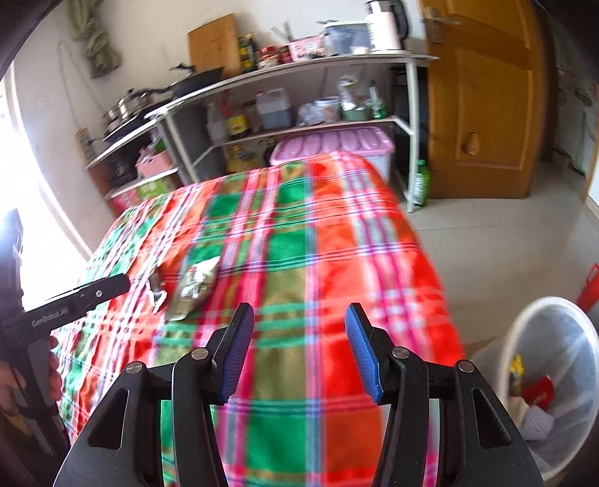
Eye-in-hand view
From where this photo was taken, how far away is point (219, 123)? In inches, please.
41.0 in
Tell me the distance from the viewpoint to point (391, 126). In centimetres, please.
105.3 cm
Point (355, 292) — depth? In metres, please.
0.193 m
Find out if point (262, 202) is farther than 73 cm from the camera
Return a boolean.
false
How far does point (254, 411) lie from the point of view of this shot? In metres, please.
0.138 m
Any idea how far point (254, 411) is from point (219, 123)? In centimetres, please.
126.7 cm
